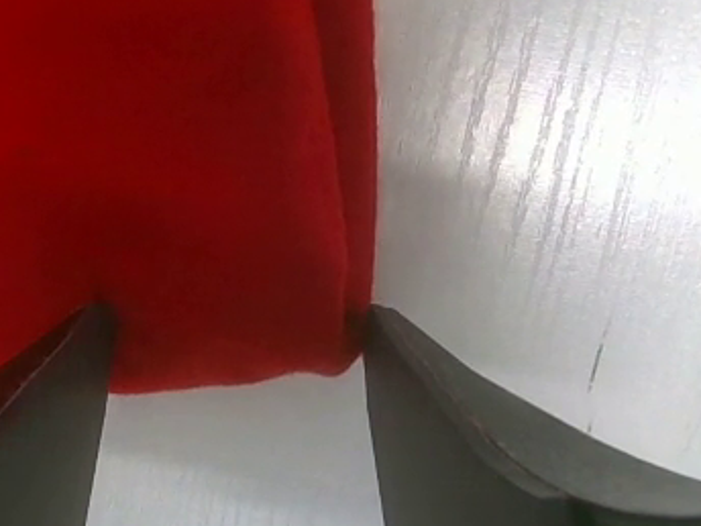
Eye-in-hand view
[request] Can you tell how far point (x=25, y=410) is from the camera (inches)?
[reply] 3.5 inches
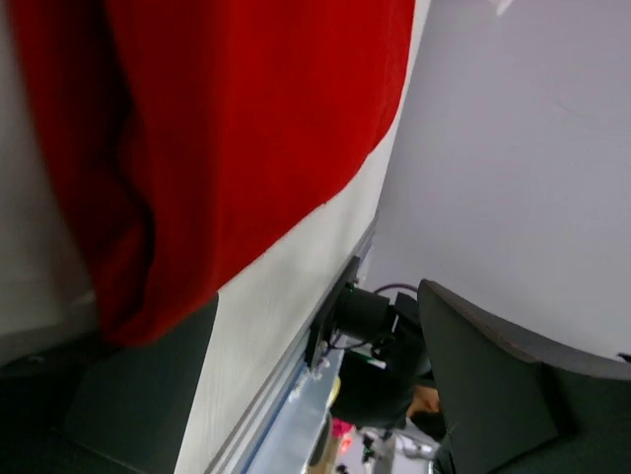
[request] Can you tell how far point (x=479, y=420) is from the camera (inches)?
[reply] 3.7 inches
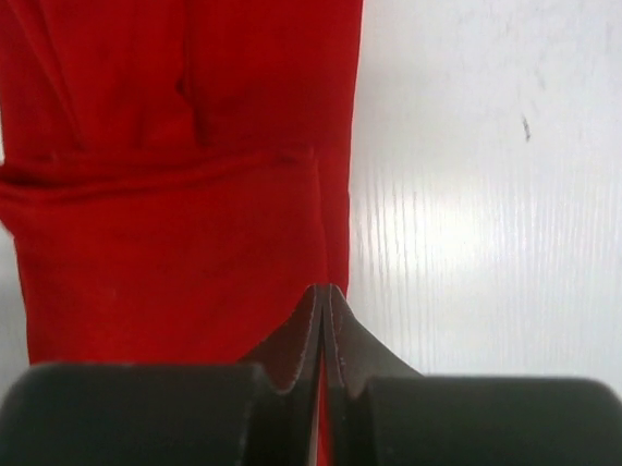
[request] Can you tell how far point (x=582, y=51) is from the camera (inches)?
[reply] 9.3 inches
